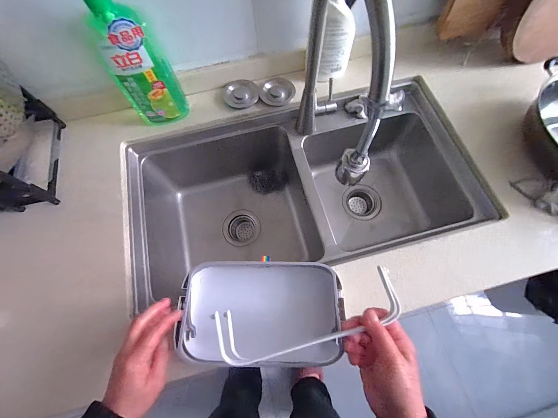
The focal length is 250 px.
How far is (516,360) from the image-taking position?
104.3 cm

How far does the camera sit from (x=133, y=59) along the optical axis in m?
0.426

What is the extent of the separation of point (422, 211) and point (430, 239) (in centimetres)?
23.5

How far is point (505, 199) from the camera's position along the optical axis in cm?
48.5

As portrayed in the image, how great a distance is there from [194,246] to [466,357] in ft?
3.857

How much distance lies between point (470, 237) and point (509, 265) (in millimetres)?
75

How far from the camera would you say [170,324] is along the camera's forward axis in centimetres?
34.8

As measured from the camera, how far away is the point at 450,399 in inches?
39.67

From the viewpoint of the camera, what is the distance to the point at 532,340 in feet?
3.353

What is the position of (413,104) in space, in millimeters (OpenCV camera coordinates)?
(327, -254, 609)

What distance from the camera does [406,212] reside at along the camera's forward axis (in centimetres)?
69.9

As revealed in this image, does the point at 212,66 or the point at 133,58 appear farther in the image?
the point at 212,66

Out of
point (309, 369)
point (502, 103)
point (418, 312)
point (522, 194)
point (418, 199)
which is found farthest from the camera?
point (418, 312)

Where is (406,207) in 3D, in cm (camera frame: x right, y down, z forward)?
(35.6, -0.3, 69.8)

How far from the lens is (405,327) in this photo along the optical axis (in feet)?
3.720

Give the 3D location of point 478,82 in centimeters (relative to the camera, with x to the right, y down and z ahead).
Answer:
(46.2, -29.3, 58.2)

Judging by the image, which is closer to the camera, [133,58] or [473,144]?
[133,58]

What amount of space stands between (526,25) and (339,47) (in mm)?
378

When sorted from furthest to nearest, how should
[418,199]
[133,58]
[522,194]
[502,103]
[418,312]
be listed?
[418,312] > [418,199] > [502,103] > [522,194] > [133,58]

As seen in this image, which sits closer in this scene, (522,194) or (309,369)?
(522,194)

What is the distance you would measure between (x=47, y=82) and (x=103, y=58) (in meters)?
0.194

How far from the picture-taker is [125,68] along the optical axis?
435 mm

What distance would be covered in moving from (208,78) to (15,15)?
0.325 meters
